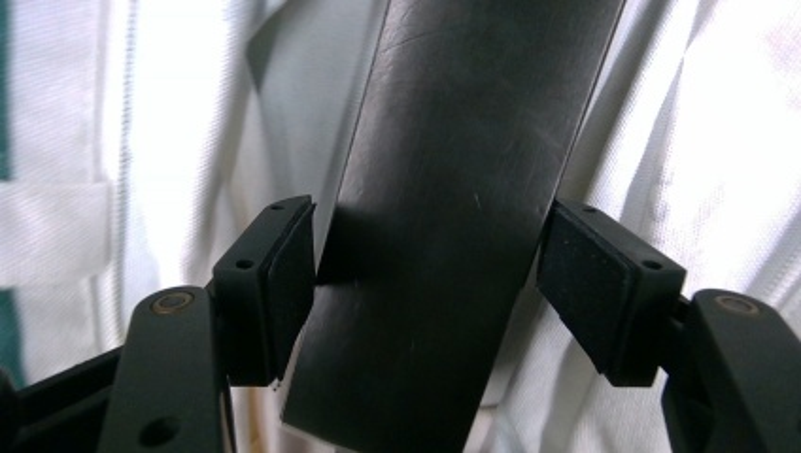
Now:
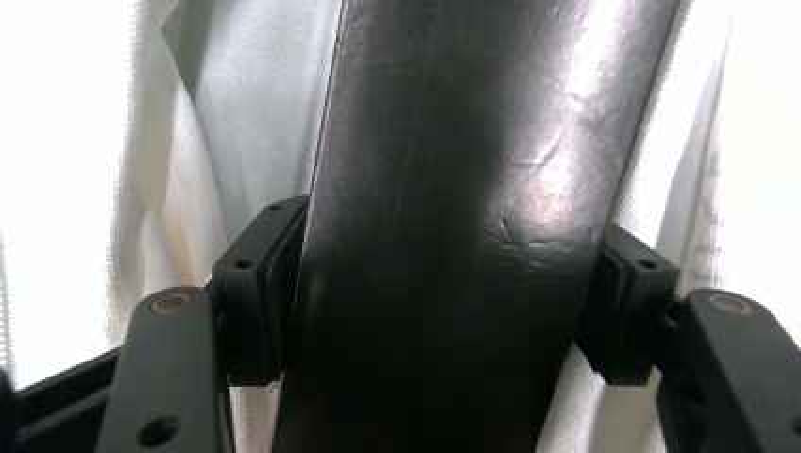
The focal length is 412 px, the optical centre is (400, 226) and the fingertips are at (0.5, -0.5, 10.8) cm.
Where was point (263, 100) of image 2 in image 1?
[312, 104]
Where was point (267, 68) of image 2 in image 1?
[317, 79]
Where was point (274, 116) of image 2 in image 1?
[319, 117]
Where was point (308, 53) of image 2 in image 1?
[350, 69]
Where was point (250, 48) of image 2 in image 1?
[305, 62]
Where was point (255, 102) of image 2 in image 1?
[306, 105]
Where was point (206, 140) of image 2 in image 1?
[266, 133]
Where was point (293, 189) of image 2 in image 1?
[327, 178]
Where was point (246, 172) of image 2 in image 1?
[293, 161]
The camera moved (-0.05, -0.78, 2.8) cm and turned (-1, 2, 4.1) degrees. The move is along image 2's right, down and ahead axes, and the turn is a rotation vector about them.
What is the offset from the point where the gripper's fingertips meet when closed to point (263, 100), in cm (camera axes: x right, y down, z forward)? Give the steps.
Match in image 1: (312, 104)
Lens distortion: small
Corrected for the turn = (312, 104) rotated by (1, -2, -4.1) degrees = (287, 102)
Parallax in x = 287 - 263 = 24 px
Pixels from centre = 287 - 400 = -113 px
Depth = (focal length · move right - pixels from centre · move ahead) / parallax = (412 · (-0.05) - (-113) · 2.8) / 24 = (-20.6 - (-316.4)) / 24 = 295.8 / 24 = 12.3 cm
Right of the camera = (x - centre x) · depth / focal length = (263 - 400) · 12.3 / 412 = -4.1 cm
Down from the camera = (y - centre y) · depth / focal length = (100 - 226) · 12.3 / 412 = -3.8 cm
Offset = (right, down, depth) - fingertips = (-4.1, -3.8, 12.3) - (0.5, -0.5, 10.8) = (-4.6, -3.3, 1.5) cm
If I closed now, would that point be between the fingertips? no
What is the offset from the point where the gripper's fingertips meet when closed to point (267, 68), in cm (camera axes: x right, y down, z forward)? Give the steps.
Match in image 1: (317, 79)
Lens distortion: small
Corrected for the turn = (317, 79) rotated by (1, -2, -4.1) degrees = (291, 77)
Parallax in x = 291 - 267 = 24 px
Pixels from centre = 291 - 400 = -109 px
Depth = (focal length · move right - pixels from centre · move ahead) / parallax = (412 · (-0.05) - (-109) · 2.8) / 24 = (-20.6 - (-305.2)) / 24 = 284.6 / 24 = 11.9 cm
Right of the camera = (x - centre x) · depth / focal length = (267 - 400) · 11.9 / 412 = -3.8 cm
Down from the camera = (y - centre y) · depth / focal length = (68 - 226) · 11.9 / 412 = -4.6 cm
Offset = (right, down, depth) - fingertips = (-3.8, -4.6, 11.9) - (0.5, -0.5, 10.8) = (-4.3, -4.1, 1.1) cm
If I closed now, would that point be between the fingertips? no
